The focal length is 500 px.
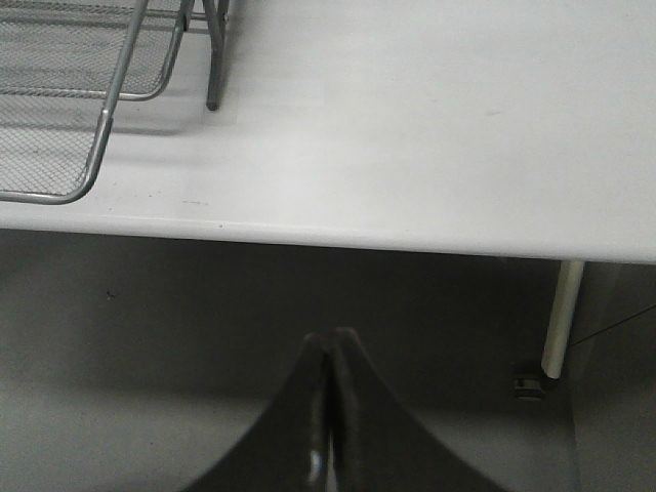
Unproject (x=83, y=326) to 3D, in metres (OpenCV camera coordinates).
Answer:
(-0.527, 0.202, 1.112)

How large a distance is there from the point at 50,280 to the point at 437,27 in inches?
40.80

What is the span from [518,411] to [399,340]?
268 mm

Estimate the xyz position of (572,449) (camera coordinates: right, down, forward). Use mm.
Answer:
(480, 417, 987)

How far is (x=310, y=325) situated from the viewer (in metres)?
1.099

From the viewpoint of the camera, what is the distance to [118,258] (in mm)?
1166

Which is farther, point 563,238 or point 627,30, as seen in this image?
point 627,30

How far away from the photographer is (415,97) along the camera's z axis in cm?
44.7

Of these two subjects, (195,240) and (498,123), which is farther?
(498,123)

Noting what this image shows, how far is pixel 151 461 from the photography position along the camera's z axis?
3.295 ft

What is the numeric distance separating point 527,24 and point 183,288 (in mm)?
888

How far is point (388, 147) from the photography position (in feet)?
1.399

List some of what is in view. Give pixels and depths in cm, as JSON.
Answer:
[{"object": "white counter", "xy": [410, 123], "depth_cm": 43.6}]

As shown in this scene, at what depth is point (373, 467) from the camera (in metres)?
0.063

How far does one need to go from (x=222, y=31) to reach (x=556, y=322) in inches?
30.86

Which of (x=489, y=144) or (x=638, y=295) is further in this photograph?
(x=638, y=295)

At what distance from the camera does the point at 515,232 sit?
39.5 centimetres

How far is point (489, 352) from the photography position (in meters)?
1.069
